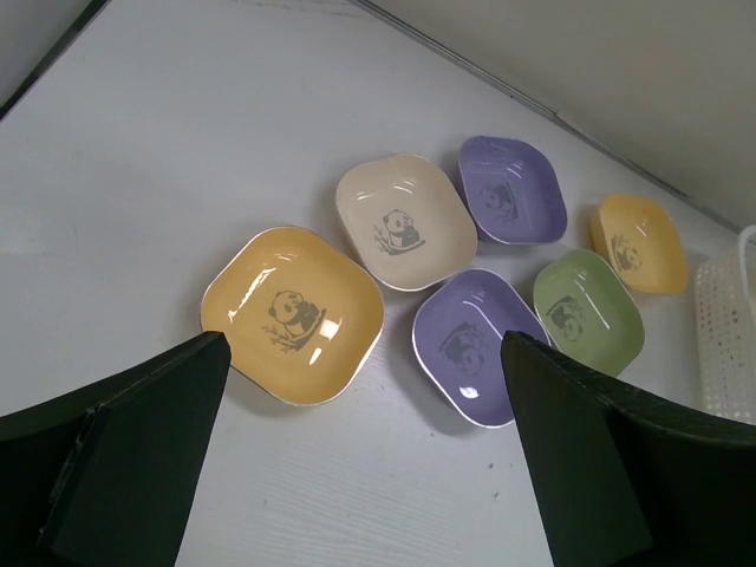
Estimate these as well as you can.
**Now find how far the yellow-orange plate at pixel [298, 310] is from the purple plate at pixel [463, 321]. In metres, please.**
I get 0.175 metres.

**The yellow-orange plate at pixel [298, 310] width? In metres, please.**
Just about 0.142 metres.

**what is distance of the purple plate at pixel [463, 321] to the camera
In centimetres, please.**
I'd say 48.4 centimetres.

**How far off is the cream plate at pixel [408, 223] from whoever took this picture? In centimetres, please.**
It's about 50.1 centimetres away.

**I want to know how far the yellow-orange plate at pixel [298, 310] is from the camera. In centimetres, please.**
42.0 centimetres, roughly.

